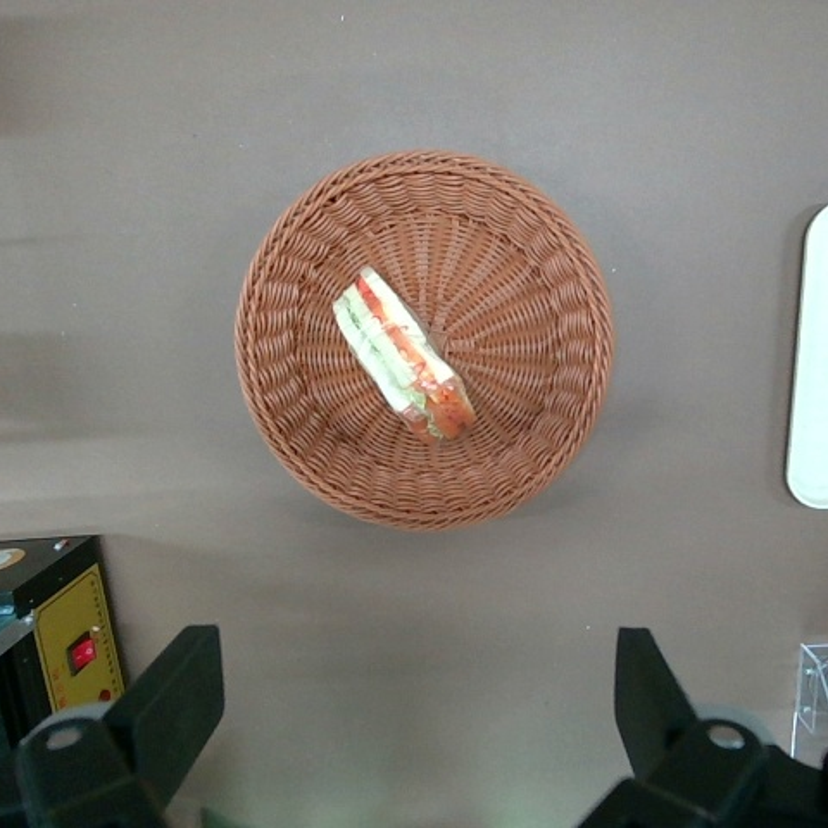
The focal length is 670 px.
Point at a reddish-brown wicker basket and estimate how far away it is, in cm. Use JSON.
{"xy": [497, 275], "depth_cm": 54.9}
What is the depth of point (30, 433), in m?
0.59
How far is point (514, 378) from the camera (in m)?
0.56
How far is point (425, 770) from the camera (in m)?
0.66
